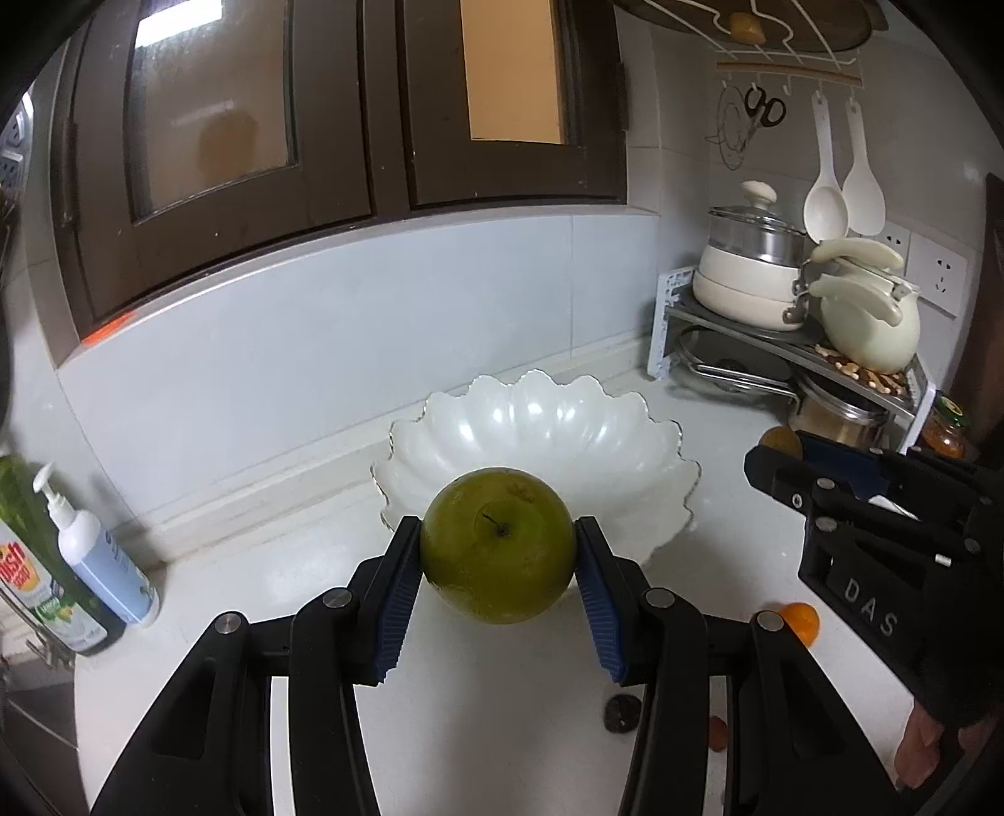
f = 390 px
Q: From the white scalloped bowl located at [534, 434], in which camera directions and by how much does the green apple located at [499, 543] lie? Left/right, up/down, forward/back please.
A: 4.1 cm to the left, 2.1 cm down, 34.2 cm back.
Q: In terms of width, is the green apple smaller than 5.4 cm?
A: Yes.
